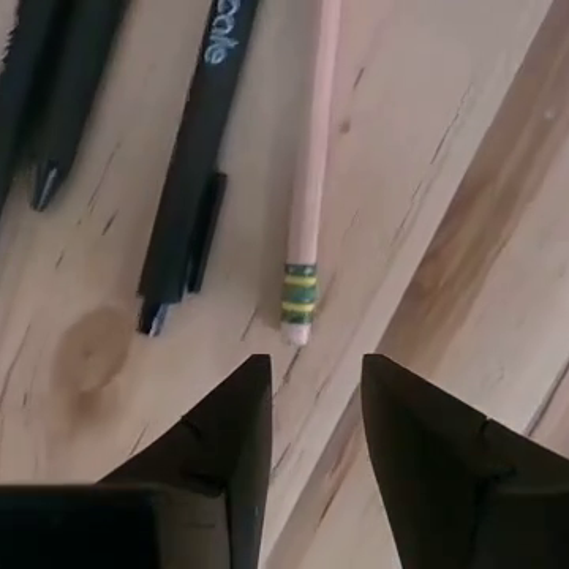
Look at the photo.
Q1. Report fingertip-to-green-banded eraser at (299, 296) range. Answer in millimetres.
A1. 24 mm

